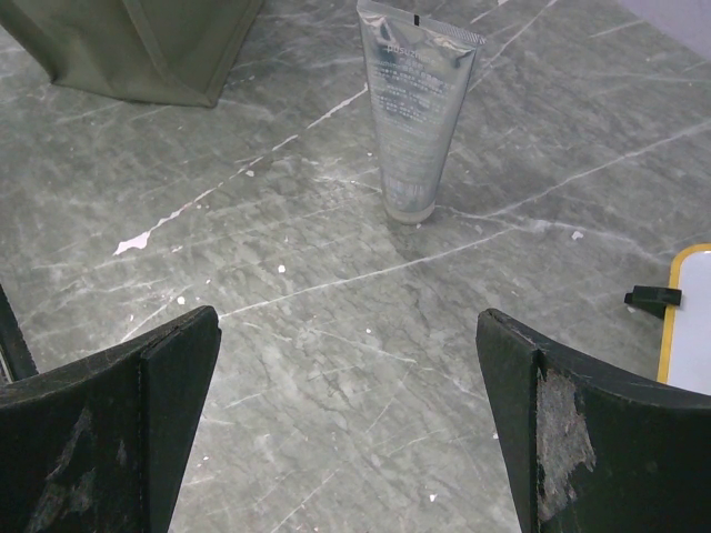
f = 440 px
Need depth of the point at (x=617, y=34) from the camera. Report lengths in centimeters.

47.5 cm

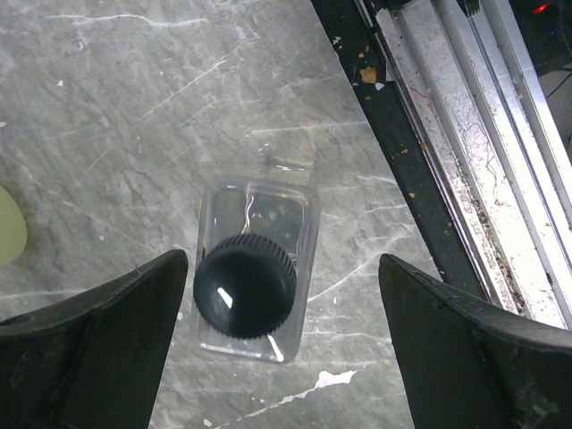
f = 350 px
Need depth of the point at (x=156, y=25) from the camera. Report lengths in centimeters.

27.7 cm

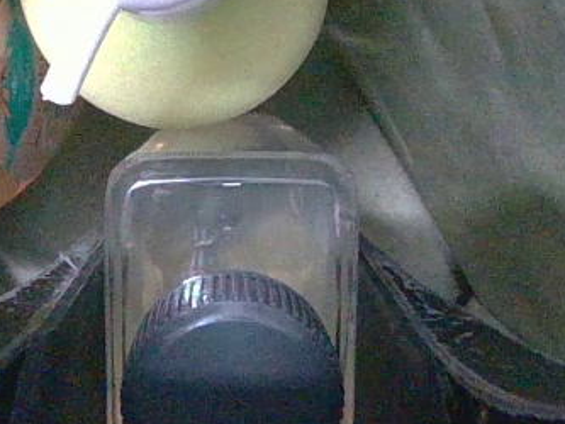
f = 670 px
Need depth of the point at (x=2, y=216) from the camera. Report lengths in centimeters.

27.1 cm

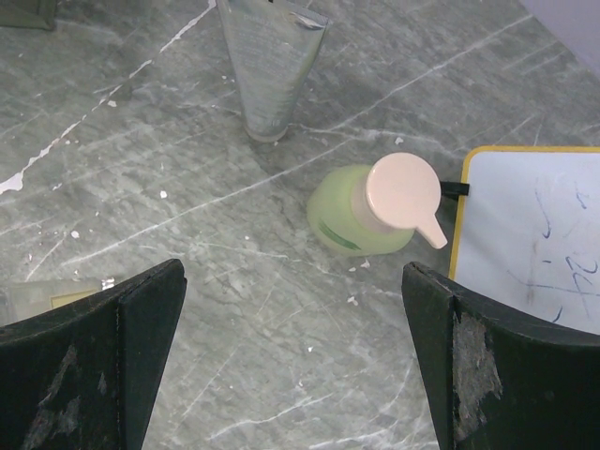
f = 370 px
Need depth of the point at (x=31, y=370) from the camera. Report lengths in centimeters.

6.4 cm

